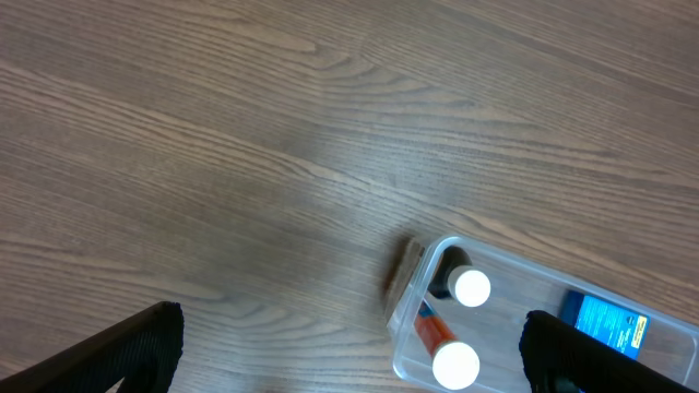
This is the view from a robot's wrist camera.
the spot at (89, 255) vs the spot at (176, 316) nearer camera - the spot at (176, 316)
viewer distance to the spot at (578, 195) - 16.2 in
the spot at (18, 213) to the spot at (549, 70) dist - 23.1 in
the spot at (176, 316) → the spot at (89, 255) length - 13.6 in
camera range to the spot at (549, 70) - 15.9 in
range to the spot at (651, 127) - 16.5 in
